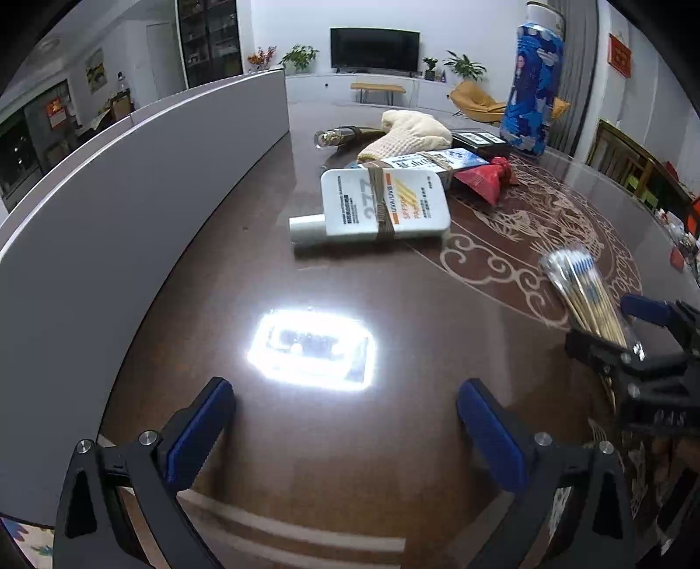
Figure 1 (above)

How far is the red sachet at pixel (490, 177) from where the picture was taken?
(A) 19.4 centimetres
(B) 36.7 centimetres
A
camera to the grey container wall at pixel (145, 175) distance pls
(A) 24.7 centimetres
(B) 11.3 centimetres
B
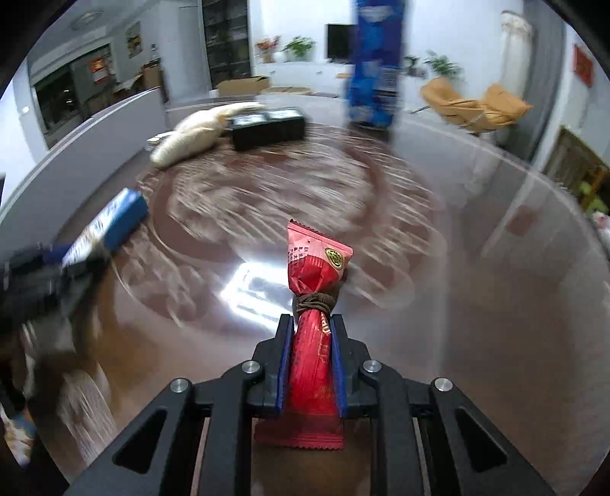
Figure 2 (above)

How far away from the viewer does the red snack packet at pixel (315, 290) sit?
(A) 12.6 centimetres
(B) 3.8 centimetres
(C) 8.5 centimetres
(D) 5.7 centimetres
A
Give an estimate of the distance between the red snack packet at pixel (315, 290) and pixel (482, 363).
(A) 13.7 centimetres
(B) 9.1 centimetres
A
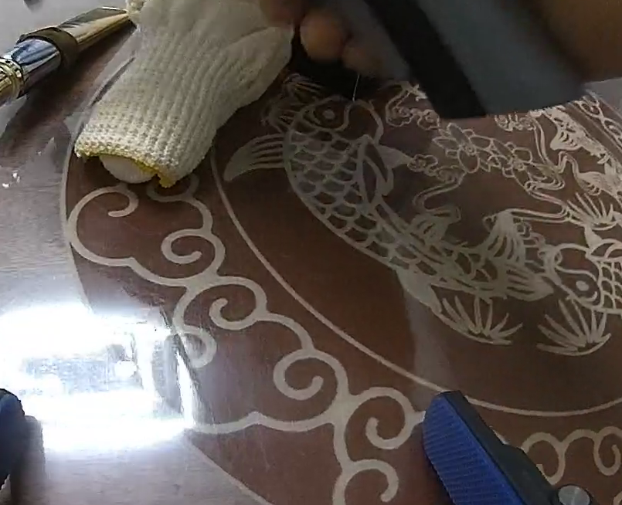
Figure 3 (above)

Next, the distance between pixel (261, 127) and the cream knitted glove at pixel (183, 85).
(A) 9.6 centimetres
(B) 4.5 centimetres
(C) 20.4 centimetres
B
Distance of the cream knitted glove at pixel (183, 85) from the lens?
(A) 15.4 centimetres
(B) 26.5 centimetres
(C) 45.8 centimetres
A
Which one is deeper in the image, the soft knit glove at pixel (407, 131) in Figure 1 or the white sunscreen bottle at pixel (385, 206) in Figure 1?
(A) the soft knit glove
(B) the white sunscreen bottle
A
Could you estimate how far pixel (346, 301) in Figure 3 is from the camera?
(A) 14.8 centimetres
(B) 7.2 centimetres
A
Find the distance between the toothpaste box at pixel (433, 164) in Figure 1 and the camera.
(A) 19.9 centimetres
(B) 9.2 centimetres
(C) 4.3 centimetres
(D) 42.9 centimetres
A
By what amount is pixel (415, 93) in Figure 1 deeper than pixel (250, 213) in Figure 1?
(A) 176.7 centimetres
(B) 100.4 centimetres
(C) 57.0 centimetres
A
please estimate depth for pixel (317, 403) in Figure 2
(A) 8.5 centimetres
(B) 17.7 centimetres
A
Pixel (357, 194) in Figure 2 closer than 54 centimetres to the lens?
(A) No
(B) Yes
B
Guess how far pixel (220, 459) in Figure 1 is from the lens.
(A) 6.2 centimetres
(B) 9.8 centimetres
B
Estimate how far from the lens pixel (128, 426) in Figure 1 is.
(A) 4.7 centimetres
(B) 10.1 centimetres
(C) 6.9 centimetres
B
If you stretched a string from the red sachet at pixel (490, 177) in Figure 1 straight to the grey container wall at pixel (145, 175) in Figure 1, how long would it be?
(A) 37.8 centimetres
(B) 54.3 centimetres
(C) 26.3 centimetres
C
